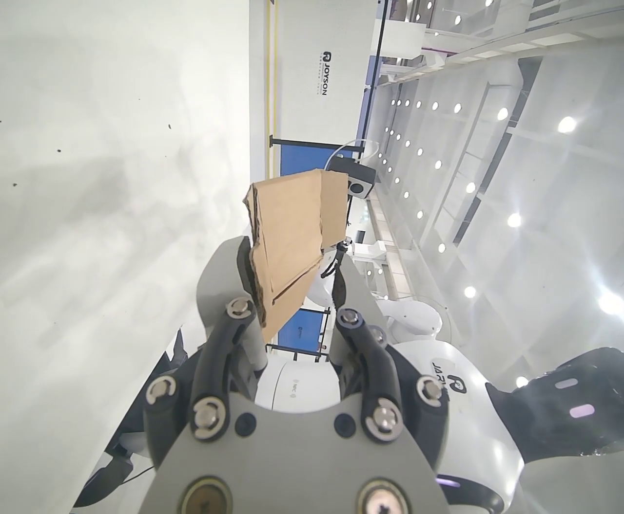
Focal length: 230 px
Which is the closer of the two, the spot at pixel (547,236) or the white table at pixel (96,195)?
Answer: white table at pixel (96,195)
depth of the spot at pixel (364,113)
Measure in centimeters.
Answer: 263
What is the Euclidean distance between the white table at pixel (96,195) and the spot at pixel (364,113)? Measure in centimeters.
Answer: 306
So how far is the spot at pixel (485,137) from the spot at pixel (296,136)? Measure in centimeters.
Answer: 497
